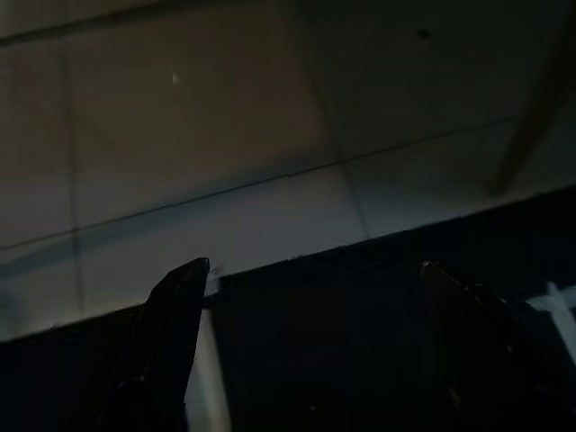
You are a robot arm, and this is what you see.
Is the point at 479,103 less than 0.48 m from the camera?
no
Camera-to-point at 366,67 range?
approximately 0.951 m
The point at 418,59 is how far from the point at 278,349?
approximately 0.794 m
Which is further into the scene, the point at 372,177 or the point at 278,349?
the point at 372,177
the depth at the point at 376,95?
approximately 0.924 m
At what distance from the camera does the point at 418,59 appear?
approximately 0.954 m
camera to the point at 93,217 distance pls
approximately 0.834 m
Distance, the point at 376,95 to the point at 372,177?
approximately 0.226 m
